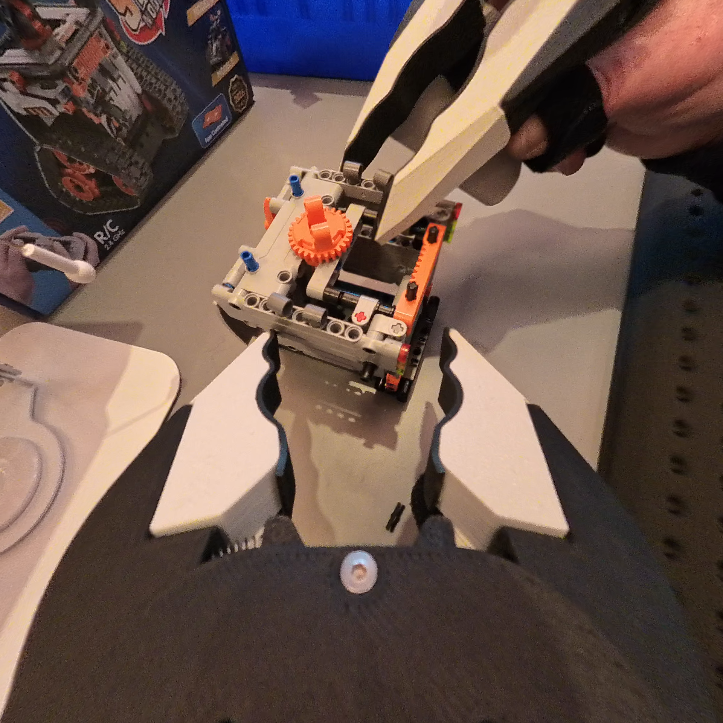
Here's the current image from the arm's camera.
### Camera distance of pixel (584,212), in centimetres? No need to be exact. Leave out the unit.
26

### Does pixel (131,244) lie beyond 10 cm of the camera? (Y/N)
Y

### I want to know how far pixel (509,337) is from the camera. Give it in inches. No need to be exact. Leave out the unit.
9

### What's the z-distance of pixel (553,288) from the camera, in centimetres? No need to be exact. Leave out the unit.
23

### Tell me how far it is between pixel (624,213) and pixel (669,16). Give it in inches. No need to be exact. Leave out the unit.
7

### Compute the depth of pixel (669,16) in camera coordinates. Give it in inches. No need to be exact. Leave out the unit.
4

